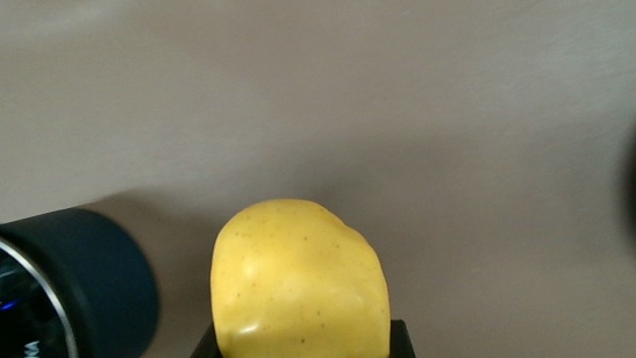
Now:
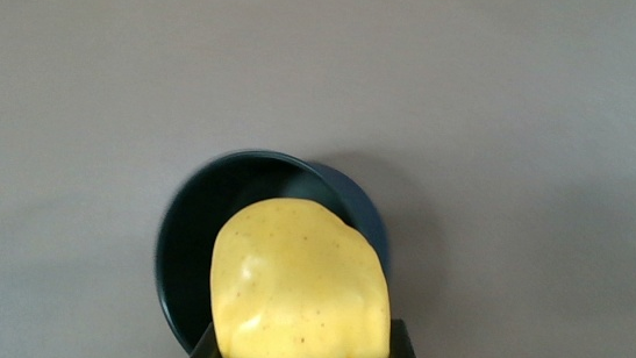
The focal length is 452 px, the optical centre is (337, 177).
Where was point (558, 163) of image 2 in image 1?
[266, 193]
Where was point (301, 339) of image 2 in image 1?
moved
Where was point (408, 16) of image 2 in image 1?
[126, 63]
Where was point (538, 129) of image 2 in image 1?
[247, 164]
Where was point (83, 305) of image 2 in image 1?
out of view
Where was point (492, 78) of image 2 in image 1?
[203, 118]
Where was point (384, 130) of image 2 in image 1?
[125, 173]
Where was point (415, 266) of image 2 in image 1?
[170, 293]
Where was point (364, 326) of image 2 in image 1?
moved
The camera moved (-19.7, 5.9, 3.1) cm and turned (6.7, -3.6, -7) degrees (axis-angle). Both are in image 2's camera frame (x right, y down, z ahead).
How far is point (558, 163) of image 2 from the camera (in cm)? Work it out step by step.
Same point in image 1: (266, 193)
Lens distortion: small
Without the rotation = (266, 193) rotated by (-6.7, 3.6, 7) degrees = (290, 239)
Shift in x = 290 - 558 = -268 px
Pixels from centre = 290 - 337 = -47 px
Depth = (focal length * move right - pixels from centre * move ahead) / shift = (452 * (-19.7) - (-47) * 3.1) / (-268) = (-8904.4 - (-145.7)) / (-268) = -8758.7 / (-268) = 32.7 cm
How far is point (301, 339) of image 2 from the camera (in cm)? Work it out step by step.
Same point in image 1: it moved, so can't triangulate
Estimated depth ~ 12.5 cm
